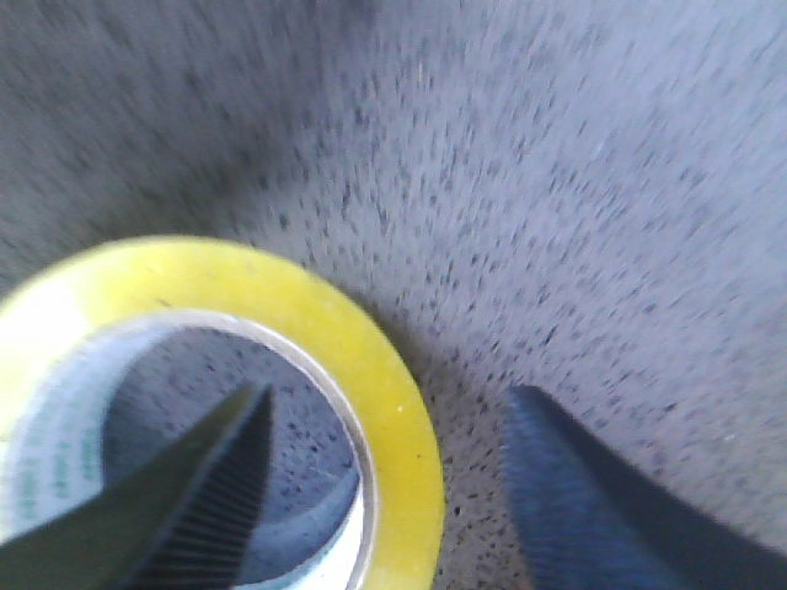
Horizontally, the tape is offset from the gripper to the left.
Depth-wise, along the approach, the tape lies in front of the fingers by 2.1 cm.
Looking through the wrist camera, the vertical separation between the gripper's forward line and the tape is 2.6 cm up.
